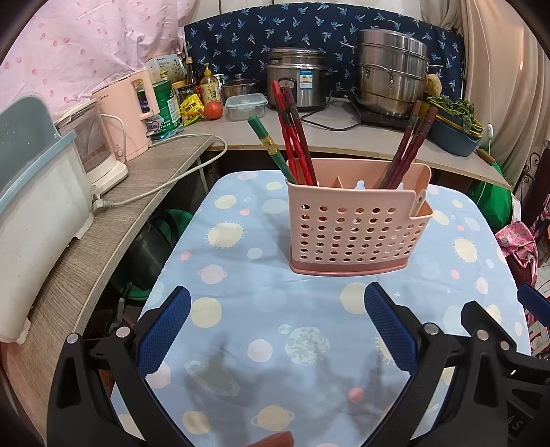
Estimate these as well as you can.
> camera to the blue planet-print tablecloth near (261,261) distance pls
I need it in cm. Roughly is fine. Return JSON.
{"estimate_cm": 32}
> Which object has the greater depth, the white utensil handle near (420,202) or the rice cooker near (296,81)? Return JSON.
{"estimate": "rice cooker"}
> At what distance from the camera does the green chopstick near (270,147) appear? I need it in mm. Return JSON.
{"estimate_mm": 168}
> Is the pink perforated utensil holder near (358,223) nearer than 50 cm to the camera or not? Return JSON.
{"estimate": true}
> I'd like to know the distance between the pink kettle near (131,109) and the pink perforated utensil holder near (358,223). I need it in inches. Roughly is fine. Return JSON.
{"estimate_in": 24}
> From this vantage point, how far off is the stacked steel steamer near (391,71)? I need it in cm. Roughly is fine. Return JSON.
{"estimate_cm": 47}
